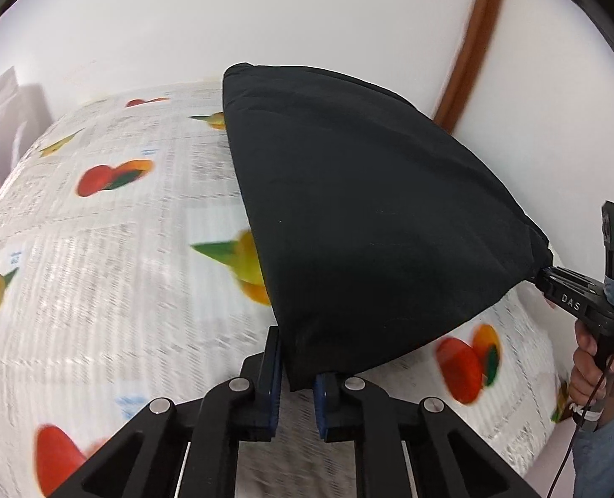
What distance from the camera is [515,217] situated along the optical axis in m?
0.19

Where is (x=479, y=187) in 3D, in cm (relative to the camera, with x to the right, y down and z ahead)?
(15.5, -5.8, 19.2)

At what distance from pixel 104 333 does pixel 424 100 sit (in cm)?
81.0

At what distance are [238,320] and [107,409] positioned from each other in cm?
8.9

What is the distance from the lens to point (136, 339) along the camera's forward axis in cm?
10.9

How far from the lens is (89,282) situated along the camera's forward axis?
0.397ft

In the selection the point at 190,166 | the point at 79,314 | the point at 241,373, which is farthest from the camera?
the point at 190,166

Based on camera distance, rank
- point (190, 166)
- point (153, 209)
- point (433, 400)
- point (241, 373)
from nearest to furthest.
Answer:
point (433, 400)
point (241, 373)
point (153, 209)
point (190, 166)

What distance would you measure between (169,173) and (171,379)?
0.18 meters

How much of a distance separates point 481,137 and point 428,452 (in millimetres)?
751

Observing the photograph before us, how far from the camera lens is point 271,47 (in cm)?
40.2

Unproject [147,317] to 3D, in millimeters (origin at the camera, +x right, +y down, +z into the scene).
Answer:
(-87, 37, 119)

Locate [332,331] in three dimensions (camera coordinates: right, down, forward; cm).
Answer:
(1.1, 3.5, 10.5)

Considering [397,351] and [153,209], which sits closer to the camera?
[397,351]

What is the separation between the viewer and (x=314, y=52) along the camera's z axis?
0.43 metres

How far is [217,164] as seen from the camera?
0.23m

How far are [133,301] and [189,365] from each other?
2.04 inches

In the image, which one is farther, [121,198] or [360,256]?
[121,198]

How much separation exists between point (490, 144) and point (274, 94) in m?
0.62

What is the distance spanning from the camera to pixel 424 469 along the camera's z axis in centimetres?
4.6

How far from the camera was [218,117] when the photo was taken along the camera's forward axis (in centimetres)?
30.2

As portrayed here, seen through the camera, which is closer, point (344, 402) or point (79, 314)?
point (344, 402)

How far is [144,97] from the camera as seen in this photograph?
1.092 feet
